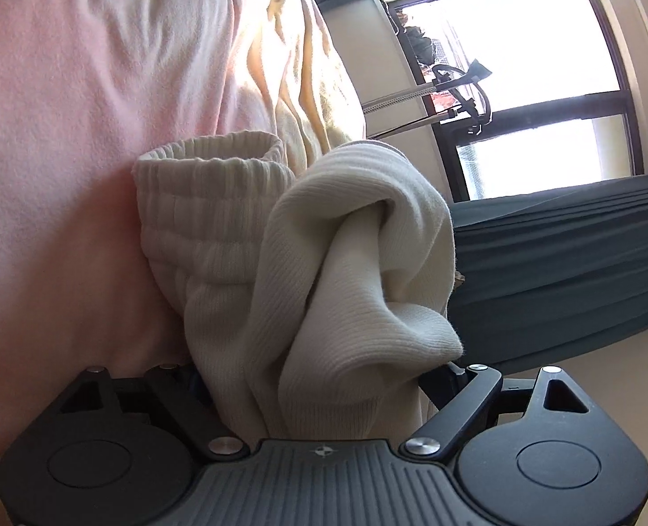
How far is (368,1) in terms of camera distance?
1.288 metres

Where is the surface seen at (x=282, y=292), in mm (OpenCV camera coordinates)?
(-10, 7, 83)

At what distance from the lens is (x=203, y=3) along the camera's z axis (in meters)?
0.131

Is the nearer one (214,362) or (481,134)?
(214,362)

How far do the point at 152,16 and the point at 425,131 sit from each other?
1.643 meters

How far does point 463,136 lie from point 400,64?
0.500 meters

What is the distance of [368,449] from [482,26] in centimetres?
205.6

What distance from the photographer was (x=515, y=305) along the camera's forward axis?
1.729 m

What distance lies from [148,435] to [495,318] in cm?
206.4

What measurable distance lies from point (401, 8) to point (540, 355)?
7.448ft

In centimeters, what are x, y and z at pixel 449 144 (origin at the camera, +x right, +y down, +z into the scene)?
(63.5, -60.7, 155.1)

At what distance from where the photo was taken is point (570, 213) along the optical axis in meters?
1.396

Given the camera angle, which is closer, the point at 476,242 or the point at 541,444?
the point at 541,444

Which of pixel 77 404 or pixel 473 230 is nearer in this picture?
pixel 77 404

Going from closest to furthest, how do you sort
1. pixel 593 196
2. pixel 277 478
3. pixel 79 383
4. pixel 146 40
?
pixel 277 478 < pixel 79 383 < pixel 146 40 < pixel 593 196

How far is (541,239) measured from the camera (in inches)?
60.08

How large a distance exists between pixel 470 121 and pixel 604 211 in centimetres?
90.6

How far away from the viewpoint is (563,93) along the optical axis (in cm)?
133.8

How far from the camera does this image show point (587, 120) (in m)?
1.339

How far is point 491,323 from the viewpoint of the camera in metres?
1.827

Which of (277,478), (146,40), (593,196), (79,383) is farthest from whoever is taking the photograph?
(593,196)

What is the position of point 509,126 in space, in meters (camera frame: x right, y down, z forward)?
(1.003, -0.746, 1.504)

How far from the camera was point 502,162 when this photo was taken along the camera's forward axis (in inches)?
64.01
